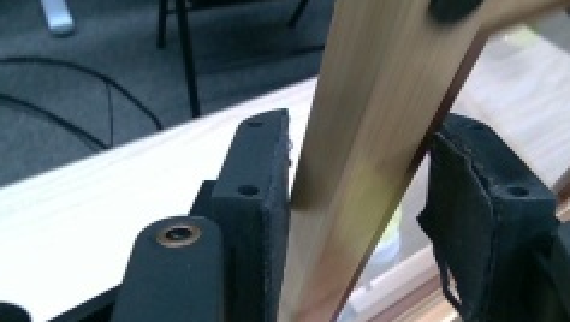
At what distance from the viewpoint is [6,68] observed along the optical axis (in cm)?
147.3

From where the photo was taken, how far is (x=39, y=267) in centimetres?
35.8

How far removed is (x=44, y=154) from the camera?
4.177 feet

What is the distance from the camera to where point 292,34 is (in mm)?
1678

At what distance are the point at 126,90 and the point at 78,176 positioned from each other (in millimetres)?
1082

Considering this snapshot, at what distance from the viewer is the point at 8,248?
0.37 meters

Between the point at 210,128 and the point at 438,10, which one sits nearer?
the point at 438,10

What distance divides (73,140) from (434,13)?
1.35 metres

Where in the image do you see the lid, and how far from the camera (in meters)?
(373, 82), 0.072 meters

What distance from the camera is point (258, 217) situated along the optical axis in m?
0.08

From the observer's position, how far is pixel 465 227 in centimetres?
8.5

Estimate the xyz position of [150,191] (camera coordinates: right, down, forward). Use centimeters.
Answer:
(-10.1, 2.2, 40.6)

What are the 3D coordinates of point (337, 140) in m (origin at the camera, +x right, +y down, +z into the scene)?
(0.009, -0.003, 0.084)

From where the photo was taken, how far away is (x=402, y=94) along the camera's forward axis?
3.02 inches

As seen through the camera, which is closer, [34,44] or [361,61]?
[361,61]

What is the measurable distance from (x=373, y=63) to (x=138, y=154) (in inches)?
15.09

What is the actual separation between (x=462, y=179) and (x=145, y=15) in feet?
5.72

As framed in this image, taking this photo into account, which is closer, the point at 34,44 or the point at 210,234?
the point at 210,234
